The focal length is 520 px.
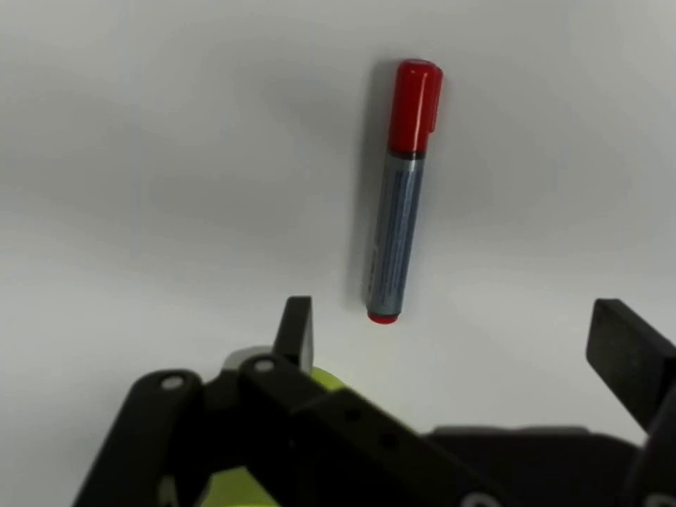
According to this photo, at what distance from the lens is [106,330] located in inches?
12.07

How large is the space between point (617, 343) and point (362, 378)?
0.186 m

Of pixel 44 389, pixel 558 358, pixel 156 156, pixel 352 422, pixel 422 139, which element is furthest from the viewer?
pixel 44 389

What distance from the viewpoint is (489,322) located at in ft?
0.929

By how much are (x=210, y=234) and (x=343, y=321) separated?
0.283 ft

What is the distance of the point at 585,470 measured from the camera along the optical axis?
0.278 feet

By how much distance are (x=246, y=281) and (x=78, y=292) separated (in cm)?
9.6

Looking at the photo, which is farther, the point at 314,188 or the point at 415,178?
the point at 314,188

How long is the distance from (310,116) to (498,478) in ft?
0.617

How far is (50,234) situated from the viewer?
0.279m

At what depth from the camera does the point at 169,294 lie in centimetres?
29.1

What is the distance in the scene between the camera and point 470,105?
23.0 cm

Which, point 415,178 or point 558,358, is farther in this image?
point 558,358

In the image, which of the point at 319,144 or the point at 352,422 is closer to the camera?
the point at 352,422

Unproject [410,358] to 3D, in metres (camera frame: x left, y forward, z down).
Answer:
(-0.042, 0.299, 0.061)

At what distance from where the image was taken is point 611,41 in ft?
0.697

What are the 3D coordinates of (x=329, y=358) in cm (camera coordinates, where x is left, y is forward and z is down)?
(0.5, 30.3, 6.1)

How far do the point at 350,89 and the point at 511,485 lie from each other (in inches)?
7.36

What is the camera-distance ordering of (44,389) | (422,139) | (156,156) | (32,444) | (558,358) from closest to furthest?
(422,139), (156,156), (558,358), (44,389), (32,444)

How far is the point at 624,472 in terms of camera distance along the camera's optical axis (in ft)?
0.275

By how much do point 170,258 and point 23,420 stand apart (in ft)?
0.570

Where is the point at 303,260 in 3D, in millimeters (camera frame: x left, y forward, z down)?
(18, 274, 4)

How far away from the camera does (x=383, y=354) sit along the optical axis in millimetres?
299
